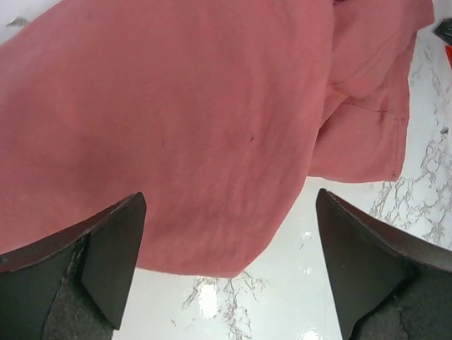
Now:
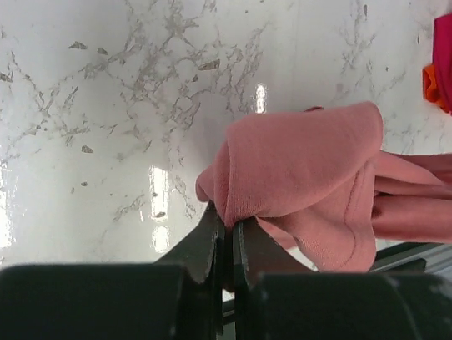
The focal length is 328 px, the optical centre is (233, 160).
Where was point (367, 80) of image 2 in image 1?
[428, 71]
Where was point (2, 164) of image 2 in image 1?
out of view
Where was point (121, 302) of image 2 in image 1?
on the gripper
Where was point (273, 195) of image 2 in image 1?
moved
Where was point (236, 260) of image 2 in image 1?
on the gripper
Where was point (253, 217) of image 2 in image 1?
on the gripper
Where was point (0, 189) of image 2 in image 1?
out of view
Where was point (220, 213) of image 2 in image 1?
on the gripper
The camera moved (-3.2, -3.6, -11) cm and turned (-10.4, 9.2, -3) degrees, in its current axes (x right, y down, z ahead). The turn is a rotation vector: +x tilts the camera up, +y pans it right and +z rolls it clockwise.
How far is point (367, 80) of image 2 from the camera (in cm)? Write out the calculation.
Match in image 1: (428, 71)
Lens distortion: small
Corrected for the turn = (428, 71) rotated by (10.4, -9.2, 3) degrees = (378, 22)
Parallax in y = 22 - 80 = -58 px
Pixels from centre = 22 - 160 = -138 px
Depth = (focal length × move down - pixels from centre × move ahead) / parallax = (328 × (-3.6) - (-138) × (-11)) / (-58) = (-1180.8 - 1518) / (-58) = -2698.8 / (-58) = 46.5 cm
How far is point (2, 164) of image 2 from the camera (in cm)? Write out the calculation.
Match in image 1: out of view, so can't triangulate
Estimated depth ≈ 27.3 cm
